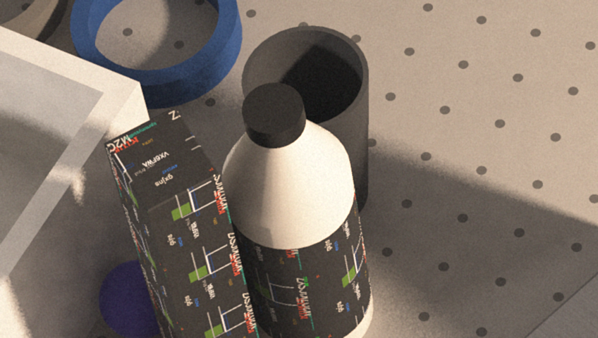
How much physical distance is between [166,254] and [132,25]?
1.035 ft

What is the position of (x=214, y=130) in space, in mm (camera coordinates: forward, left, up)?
(1569, 48, 22)

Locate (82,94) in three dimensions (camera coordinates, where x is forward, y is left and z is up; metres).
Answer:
(1.458, 0.114, 0.039)

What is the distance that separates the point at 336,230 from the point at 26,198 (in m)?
0.239

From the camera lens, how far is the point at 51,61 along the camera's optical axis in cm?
145.8

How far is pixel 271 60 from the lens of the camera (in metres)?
1.469

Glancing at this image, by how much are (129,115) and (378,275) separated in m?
0.167

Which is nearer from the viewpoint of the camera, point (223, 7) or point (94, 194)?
point (94, 194)

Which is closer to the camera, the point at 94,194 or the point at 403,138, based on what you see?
the point at 94,194

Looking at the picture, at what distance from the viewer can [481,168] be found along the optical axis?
1536 millimetres

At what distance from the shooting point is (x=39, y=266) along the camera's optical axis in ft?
4.651

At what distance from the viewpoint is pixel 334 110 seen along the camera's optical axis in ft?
4.954

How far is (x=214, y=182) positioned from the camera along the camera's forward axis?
130.2cm

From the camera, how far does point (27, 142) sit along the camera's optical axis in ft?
5.061

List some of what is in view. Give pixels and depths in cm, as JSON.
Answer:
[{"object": "bottle", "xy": [296, 222], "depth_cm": 136.6}]

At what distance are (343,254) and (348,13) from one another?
237 millimetres

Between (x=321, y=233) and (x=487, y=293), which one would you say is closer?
(x=321, y=233)

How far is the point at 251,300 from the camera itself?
4.795 ft
